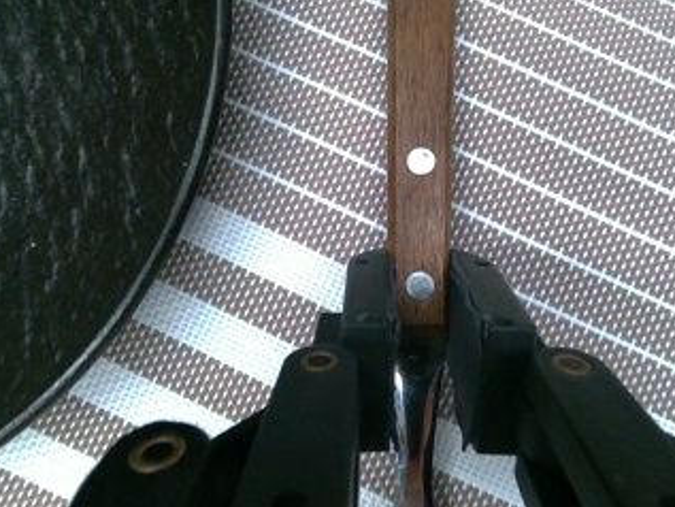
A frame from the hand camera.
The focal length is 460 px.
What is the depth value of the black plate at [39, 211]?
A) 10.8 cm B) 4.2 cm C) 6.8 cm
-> A)
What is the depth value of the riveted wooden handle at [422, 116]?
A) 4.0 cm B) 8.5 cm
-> B)
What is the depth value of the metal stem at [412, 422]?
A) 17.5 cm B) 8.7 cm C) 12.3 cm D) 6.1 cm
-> B)
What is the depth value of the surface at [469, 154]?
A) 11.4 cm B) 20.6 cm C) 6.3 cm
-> A)
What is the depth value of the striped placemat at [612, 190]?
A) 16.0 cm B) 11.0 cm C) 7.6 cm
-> B)
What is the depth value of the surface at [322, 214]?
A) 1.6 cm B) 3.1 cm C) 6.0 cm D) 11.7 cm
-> D)
